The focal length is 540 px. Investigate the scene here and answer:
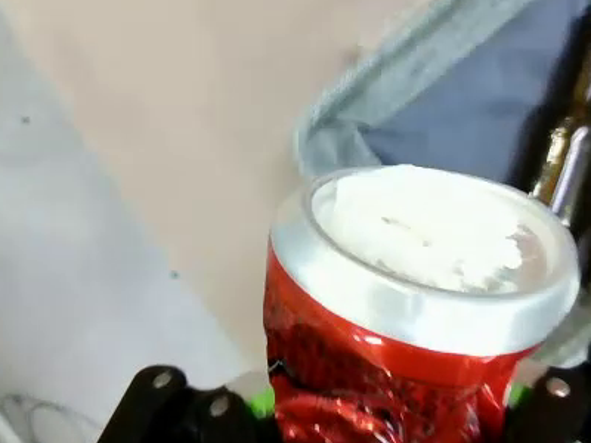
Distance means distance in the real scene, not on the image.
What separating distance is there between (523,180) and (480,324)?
0.930 feet

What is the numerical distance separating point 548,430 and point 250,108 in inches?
12.86

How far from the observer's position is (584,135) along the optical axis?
30.7 cm

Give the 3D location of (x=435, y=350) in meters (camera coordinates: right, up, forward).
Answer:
(0.025, -0.024, 0.093)

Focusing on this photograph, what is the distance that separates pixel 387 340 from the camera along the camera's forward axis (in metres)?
0.096

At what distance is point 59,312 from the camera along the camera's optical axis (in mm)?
1427

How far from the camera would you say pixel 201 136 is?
0.390 m

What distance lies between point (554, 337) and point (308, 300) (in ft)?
0.991

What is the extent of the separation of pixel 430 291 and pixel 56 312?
5.033 ft

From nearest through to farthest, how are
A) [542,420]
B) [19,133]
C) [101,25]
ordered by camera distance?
[542,420], [101,25], [19,133]

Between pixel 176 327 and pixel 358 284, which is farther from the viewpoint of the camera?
pixel 176 327

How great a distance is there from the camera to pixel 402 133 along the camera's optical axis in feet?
1.192

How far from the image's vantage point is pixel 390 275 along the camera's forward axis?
3.77 inches

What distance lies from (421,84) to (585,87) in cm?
11.5

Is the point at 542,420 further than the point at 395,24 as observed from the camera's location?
No

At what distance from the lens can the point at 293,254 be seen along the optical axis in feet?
0.352

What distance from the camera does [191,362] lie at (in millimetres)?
1390

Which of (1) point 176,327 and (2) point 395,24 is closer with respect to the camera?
(2) point 395,24

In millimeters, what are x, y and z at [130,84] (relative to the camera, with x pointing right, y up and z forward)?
(-127, 104, 391)

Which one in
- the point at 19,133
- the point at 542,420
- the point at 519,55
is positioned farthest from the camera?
the point at 19,133

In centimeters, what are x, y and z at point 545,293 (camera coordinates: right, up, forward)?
(4.8, -1.4, 9.5)

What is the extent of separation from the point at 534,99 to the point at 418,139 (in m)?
0.090

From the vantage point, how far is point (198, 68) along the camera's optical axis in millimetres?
382
